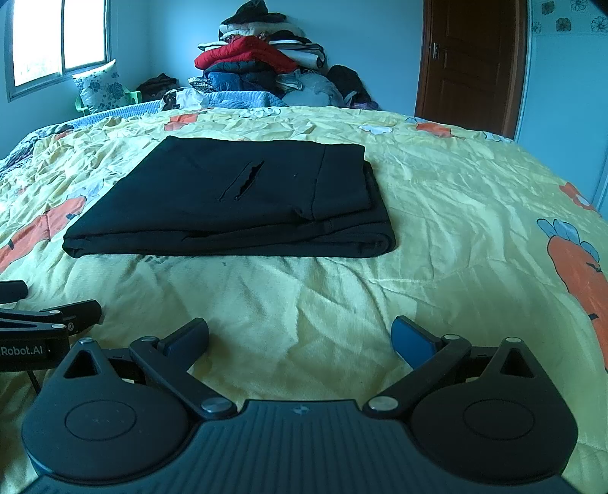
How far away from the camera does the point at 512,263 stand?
0.18 metres

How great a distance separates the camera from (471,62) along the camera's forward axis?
1519 millimetres

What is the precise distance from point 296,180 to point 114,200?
0.569 feet

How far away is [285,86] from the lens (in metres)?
1.64

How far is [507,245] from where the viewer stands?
7.76 inches

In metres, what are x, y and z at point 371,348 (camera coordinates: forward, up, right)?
(0.136, -0.046, 0.035)

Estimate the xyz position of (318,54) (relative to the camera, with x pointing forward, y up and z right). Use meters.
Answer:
(1.690, 1.469, 0.121)

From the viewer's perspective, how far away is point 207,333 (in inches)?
5.29

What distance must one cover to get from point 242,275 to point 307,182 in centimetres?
9.9

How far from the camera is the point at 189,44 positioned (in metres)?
1.93

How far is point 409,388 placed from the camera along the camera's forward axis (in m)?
0.06

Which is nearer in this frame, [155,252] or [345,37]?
[155,252]

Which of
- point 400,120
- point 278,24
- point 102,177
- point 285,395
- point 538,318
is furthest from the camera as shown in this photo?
point 278,24

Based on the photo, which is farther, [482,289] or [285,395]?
[482,289]

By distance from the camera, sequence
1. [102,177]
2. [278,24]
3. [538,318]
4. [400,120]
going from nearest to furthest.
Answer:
1. [538,318]
2. [102,177]
3. [400,120]
4. [278,24]

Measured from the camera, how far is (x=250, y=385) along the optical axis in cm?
12.0

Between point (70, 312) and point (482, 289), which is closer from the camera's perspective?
point (70, 312)

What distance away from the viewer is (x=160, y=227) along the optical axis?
186 mm

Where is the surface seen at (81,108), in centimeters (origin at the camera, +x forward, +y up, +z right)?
(142.1, 111.2, -164.2)

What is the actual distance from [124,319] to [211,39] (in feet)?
8.91

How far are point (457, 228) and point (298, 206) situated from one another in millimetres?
139

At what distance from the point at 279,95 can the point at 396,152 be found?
5.183 feet

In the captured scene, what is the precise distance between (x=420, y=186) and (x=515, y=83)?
128.8cm
